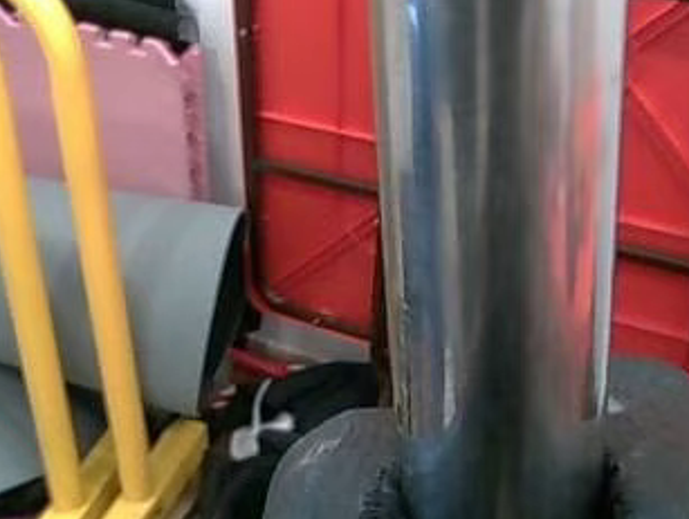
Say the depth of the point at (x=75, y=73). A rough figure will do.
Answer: 90 cm.
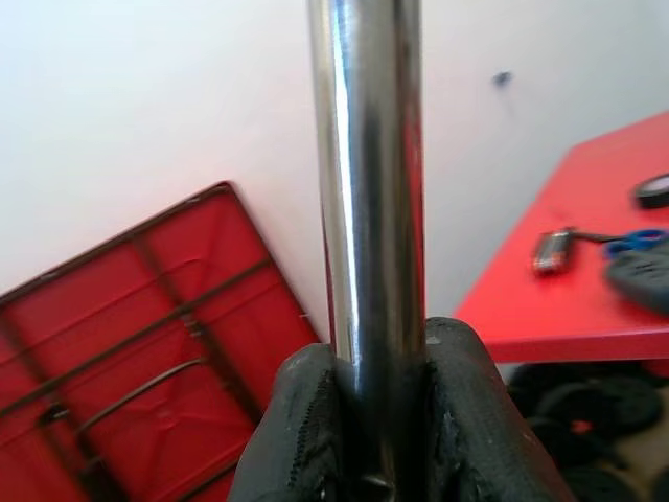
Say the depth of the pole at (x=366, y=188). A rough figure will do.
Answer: 7 cm.
